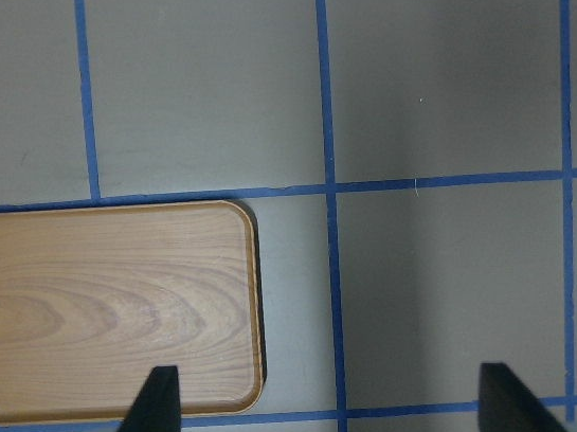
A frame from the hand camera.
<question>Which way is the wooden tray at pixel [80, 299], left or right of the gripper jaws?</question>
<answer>left</answer>
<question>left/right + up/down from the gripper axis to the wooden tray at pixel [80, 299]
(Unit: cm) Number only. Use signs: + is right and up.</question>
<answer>(-22.9, -8.4)</answer>
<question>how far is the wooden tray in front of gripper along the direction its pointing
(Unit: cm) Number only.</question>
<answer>34.6</answer>
